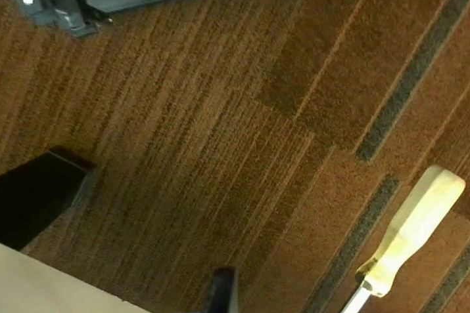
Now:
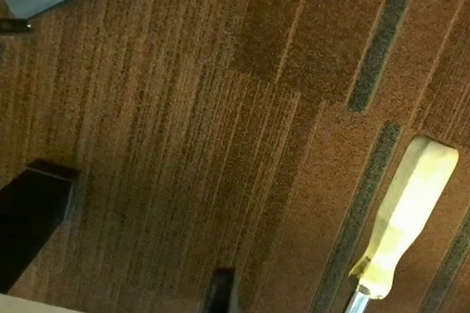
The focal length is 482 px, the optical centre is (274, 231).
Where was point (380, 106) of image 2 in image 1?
[384, 160]
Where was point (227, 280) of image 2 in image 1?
on the gripper
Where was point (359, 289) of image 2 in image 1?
[363, 285]
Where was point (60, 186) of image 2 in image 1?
[77, 174]
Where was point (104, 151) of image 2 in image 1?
[122, 150]
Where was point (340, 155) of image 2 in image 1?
[340, 197]
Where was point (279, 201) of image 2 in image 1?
[275, 228]
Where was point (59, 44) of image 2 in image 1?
[105, 46]
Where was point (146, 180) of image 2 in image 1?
[156, 185]
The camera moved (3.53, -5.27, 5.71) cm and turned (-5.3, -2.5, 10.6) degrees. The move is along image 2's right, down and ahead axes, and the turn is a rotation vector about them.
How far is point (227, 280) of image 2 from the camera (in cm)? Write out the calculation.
In image 1: it moves with the camera, so can't triangulate
Depth ≈ 14.5 cm
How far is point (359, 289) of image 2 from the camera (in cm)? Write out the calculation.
In image 1: (363, 285)
Lens distortion: small
Corrected for the turn = (363, 285) rotated by (5.3, 2.5, -10.6) degrees = (389, 221)
Shift in y = 221 - 289 = -68 px
Pixels from centre = 221 - 231 = -10 px
Depth = (focal length · move down - pixels from centre · move ahead) / shift = (482 · (-5.27) - (-10) · 5.71) / (-68) = (-2540.14 - (-57.1)) / (-68) = -2483.04 / (-68) = 36.5 cm
